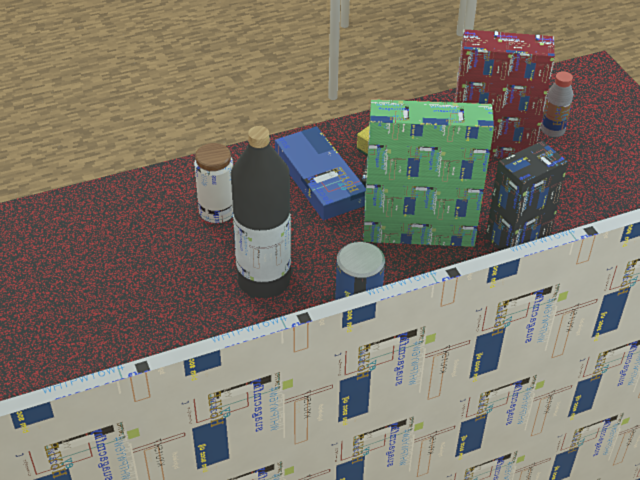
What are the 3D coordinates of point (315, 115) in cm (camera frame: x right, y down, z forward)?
(-1.3, -37.2, 325.8)

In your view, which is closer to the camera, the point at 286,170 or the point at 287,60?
the point at 286,170

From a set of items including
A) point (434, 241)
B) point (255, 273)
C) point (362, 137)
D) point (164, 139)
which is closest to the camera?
point (255, 273)

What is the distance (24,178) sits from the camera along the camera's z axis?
10.010 ft

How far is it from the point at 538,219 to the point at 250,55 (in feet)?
6.053

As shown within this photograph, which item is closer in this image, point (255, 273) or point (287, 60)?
point (255, 273)

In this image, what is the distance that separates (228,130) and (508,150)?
1.369 metres

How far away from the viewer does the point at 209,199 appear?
1.832 metres

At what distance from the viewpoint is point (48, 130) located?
125.84 inches

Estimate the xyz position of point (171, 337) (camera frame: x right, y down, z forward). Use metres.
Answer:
(-0.232, 0.152, 1.701)

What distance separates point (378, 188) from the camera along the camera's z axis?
69.28 inches

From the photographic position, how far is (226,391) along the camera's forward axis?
1321 mm

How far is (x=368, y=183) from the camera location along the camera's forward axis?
175.3 cm

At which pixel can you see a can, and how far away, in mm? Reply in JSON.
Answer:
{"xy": [358, 269], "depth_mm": 1657}

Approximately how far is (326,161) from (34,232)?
520mm

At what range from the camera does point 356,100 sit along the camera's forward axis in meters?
3.310

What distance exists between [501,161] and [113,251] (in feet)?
2.158

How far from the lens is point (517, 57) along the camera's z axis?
6.051ft
